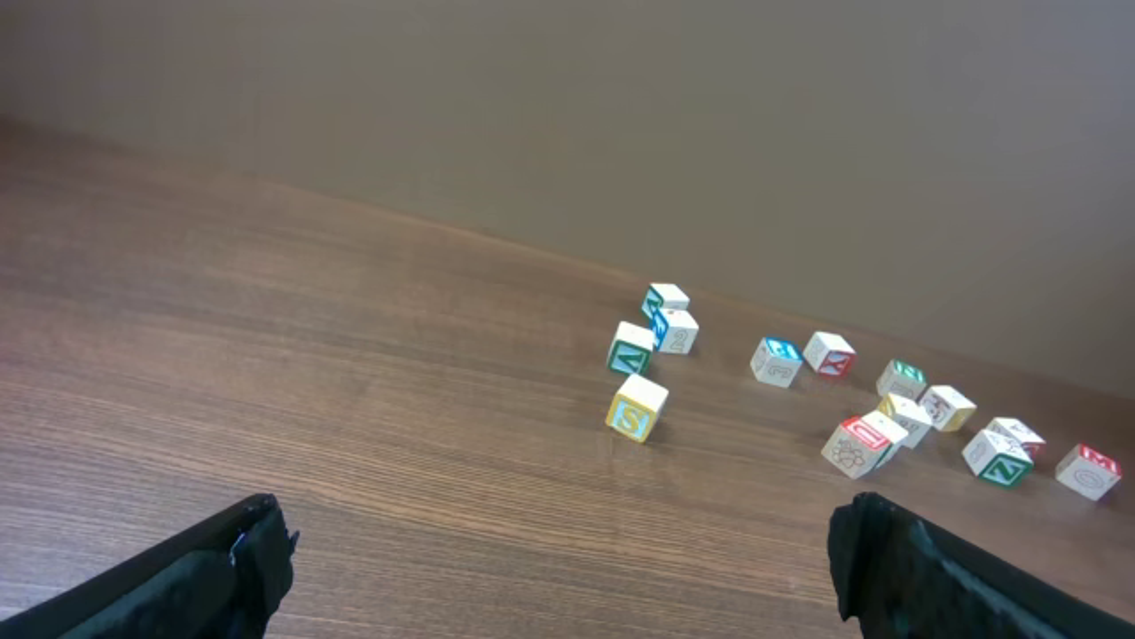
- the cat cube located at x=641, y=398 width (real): 2.9 centimetres
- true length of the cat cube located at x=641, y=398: 4.2 centimetres
